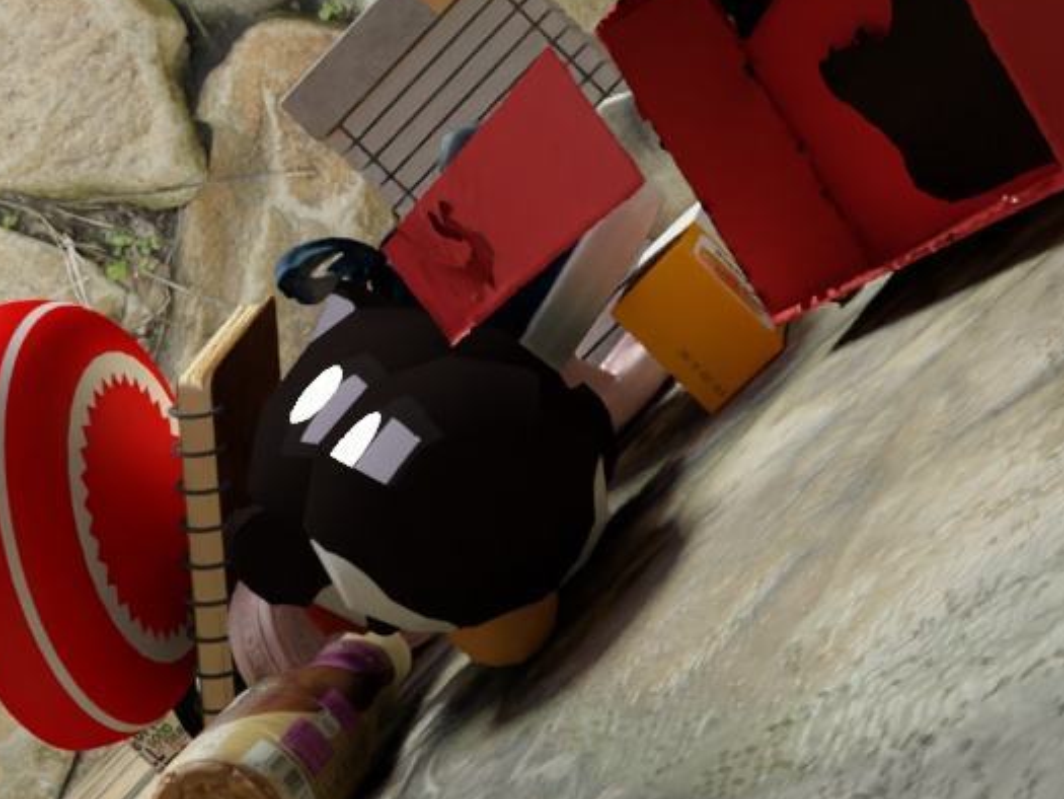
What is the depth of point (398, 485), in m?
0.609
